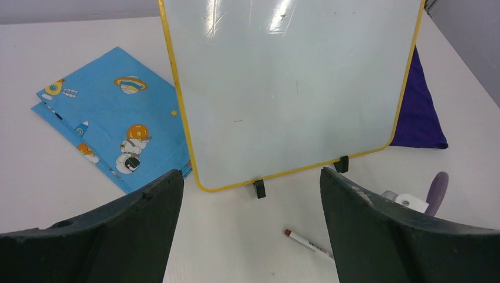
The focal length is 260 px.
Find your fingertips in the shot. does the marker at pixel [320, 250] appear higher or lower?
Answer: lower
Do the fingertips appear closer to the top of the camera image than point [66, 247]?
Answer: yep
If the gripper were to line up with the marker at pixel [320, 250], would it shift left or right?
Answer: right
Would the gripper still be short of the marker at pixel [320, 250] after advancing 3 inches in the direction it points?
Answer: nope
